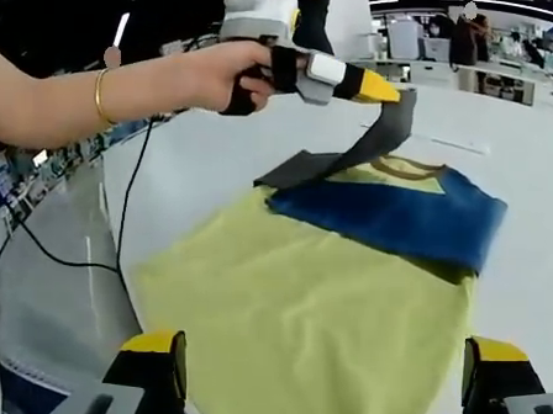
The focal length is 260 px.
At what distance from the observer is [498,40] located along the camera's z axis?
2909mm

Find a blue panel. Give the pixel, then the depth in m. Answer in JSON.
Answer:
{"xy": [391, 218], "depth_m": 0.281}

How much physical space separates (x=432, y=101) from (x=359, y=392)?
2.694ft

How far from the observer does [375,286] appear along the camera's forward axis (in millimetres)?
219

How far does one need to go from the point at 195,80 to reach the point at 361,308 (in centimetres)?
24.1

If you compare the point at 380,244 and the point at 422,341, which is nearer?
the point at 422,341

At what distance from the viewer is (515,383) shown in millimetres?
40

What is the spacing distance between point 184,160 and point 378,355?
0.646m

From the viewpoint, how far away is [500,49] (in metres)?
2.874

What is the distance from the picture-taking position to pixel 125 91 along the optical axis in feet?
0.590

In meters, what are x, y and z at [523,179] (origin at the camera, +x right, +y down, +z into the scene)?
(0.388, -0.049, 0.275)

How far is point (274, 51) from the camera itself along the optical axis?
20.0 cm

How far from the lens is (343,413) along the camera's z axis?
0.445ft

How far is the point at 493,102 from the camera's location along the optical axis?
601mm

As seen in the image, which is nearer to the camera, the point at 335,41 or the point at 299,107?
the point at 299,107

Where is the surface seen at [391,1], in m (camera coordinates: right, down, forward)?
(2.284, -4.625, 4.028)

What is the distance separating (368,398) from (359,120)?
0.612 meters

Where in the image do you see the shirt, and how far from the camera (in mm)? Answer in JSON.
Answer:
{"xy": [324, 290], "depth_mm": 232}

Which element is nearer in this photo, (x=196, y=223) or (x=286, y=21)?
(x=286, y=21)
